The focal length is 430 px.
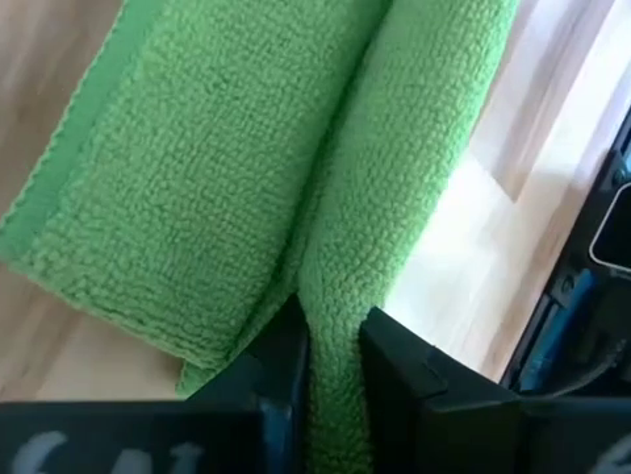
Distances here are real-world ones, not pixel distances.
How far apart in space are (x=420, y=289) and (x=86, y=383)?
0.10 metres

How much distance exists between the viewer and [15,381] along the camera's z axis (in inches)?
3.07

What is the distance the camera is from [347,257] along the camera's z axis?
0.286 ft

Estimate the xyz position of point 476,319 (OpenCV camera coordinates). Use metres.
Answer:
(0.061, 0.031, 0.166)

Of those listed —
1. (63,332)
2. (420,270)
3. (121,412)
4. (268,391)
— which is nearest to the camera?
(121,412)

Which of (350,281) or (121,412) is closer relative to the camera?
(121,412)

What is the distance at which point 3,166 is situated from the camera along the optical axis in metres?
0.07

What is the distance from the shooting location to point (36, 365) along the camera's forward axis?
79 millimetres

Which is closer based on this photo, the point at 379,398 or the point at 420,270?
the point at 379,398

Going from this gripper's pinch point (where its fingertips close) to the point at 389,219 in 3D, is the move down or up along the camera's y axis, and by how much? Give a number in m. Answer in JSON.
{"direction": "up", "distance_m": 0.024}

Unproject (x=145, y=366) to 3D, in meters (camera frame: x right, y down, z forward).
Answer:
(-0.039, 0.030, 0.094)

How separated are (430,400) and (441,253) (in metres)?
0.09

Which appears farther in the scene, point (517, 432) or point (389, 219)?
point (389, 219)

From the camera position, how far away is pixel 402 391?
0.216ft

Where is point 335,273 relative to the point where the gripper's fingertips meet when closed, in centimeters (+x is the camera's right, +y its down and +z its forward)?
(0.2, -1.3, -2.3)

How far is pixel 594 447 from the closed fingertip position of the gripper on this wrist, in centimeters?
7.6

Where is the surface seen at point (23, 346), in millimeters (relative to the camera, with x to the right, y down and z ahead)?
(-56, 21, 77)

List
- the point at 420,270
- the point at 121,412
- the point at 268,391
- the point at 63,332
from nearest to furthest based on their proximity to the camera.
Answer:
the point at 121,412
the point at 268,391
the point at 63,332
the point at 420,270

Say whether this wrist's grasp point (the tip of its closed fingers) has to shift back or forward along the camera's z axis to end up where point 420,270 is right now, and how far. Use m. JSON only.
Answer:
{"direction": "forward", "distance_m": 0.030}

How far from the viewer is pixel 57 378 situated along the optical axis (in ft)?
0.27

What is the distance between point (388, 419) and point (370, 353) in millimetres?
12

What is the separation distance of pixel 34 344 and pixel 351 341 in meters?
0.06

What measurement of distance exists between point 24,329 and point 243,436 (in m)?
0.06

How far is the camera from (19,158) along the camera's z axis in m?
0.07

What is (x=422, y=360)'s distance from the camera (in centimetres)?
7.1

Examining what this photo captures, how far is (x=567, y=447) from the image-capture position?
3.7 centimetres
